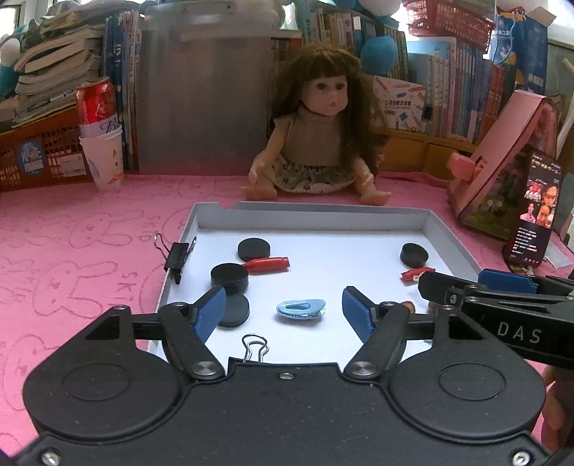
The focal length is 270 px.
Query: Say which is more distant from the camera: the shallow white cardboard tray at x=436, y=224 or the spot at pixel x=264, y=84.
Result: The spot at pixel x=264, y=84
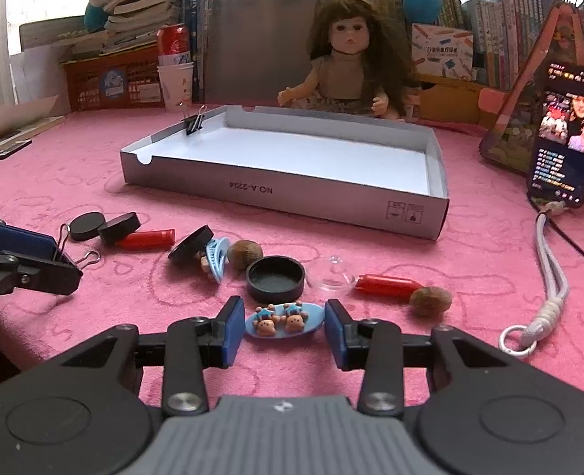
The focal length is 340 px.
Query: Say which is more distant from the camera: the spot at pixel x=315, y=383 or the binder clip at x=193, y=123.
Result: The binder clip at x=193, y=123
